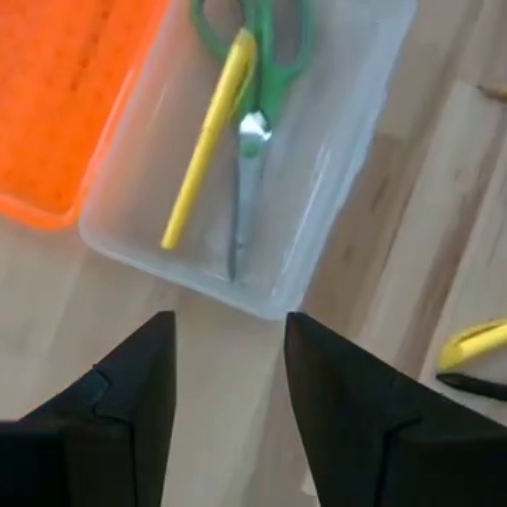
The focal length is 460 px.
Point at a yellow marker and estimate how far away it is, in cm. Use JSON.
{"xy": [238, 71], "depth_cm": 27.0}
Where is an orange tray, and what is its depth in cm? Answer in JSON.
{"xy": [10, 82], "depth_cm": 29.2}
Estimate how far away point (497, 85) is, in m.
0.294
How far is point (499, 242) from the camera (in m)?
0.288
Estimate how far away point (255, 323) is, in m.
0.287
